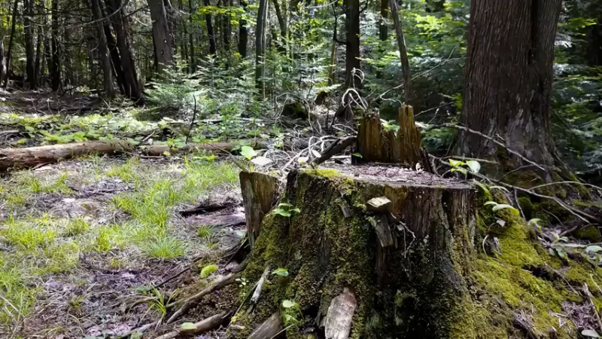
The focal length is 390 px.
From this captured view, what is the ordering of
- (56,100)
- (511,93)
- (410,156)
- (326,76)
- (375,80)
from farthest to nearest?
(56,100) → (326,76) → (375,80) → (511,93) → (410,156)

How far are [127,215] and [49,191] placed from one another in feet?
3.83

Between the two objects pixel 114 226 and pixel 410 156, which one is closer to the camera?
pixel 410 156

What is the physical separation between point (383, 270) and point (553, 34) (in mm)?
3589

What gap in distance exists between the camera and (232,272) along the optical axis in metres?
2.42

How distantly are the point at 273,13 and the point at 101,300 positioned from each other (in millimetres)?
17768

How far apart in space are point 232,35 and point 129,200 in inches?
824

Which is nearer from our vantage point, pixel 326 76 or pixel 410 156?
pixel 410 156

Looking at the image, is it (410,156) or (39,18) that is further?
(39,18)

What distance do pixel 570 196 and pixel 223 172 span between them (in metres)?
3.98

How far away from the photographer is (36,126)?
693 cm

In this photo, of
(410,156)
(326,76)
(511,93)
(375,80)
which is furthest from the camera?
(326,76)

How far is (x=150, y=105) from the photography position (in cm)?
1046

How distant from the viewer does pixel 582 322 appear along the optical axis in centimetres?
211

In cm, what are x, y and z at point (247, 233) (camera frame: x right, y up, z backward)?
(-37, -44, -266)

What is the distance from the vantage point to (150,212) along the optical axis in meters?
3.79

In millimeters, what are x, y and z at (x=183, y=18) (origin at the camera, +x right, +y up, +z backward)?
(-5103, 6580, -17016)

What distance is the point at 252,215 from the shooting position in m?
2.58

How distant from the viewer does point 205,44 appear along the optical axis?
22.4 metres

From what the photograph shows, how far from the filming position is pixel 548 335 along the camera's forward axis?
193cm

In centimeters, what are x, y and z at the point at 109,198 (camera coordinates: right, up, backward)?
(-209, -32, -425)

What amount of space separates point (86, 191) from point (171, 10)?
399 inches

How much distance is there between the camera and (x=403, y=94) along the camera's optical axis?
6.35 m
